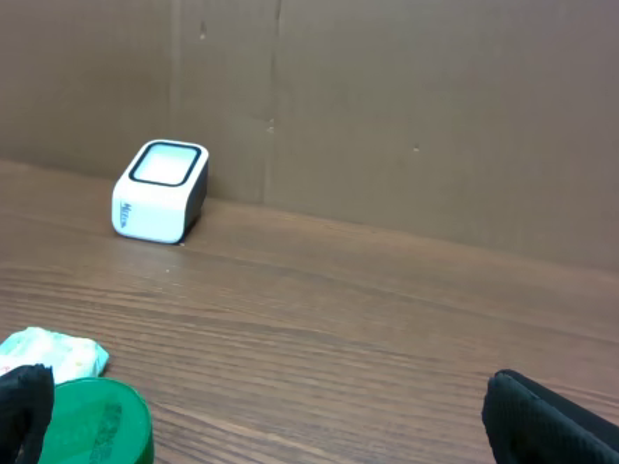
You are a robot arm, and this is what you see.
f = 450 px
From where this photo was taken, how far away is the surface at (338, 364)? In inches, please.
In this image, the depth of the surface at (338, 364) is roughly 14.8 in.

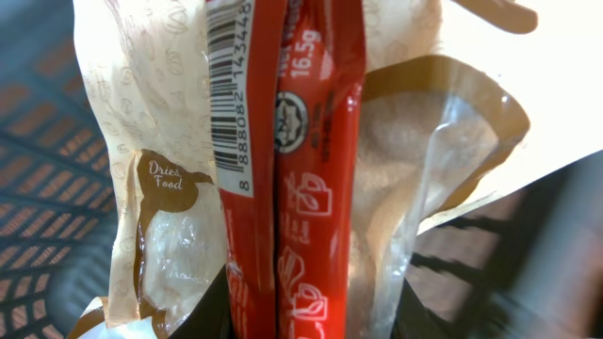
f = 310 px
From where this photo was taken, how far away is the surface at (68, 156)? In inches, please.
In this image, the depth of the surface at (68, 156) is roughly 9.0 in.

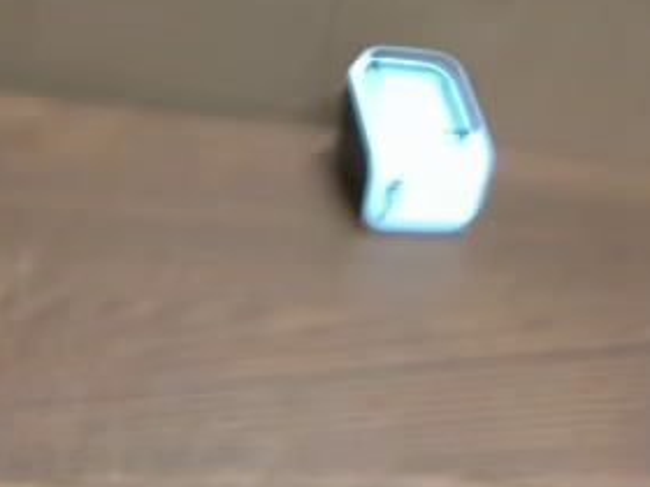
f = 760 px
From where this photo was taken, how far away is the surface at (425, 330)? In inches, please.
In this image, the depth of the surface at (425, 330) is roughly 18.5 in.

